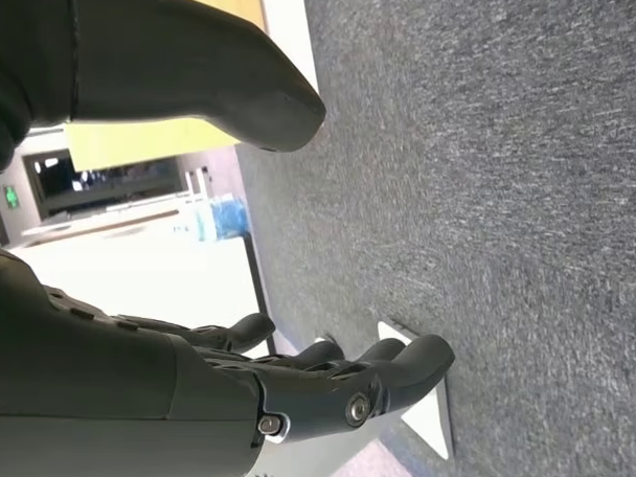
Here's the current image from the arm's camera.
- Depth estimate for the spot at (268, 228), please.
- 2782 millimeters
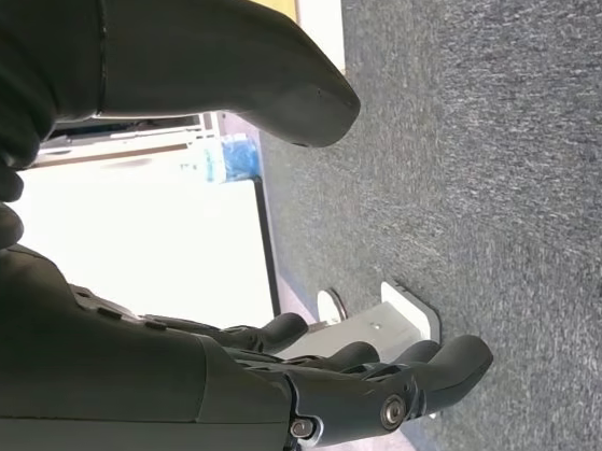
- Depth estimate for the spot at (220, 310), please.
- 3734 millimeters
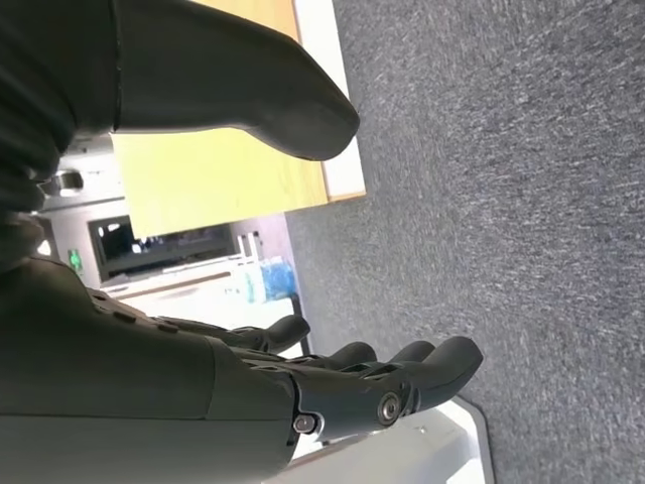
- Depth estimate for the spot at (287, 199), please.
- 1818 millimeters
